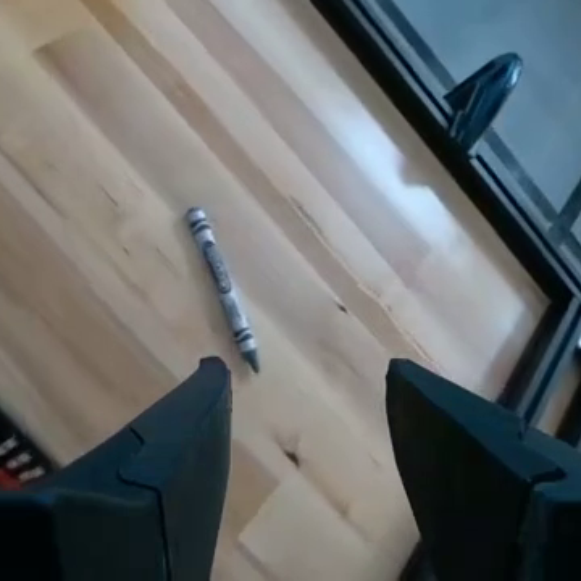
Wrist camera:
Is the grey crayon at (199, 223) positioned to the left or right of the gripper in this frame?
left
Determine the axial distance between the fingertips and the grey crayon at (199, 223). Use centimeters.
17.3 centimeters
